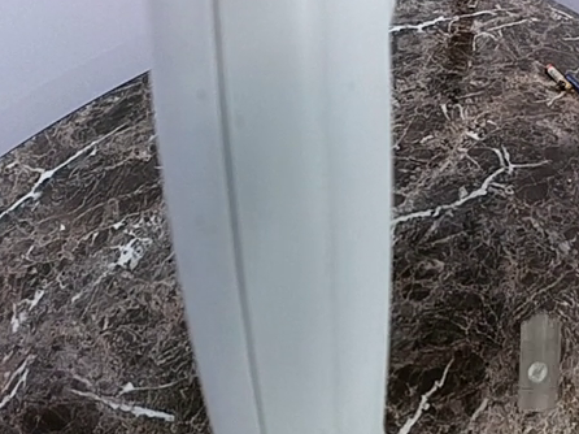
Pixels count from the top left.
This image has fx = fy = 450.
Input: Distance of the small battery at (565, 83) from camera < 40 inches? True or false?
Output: true
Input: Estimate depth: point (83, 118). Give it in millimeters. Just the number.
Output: 471
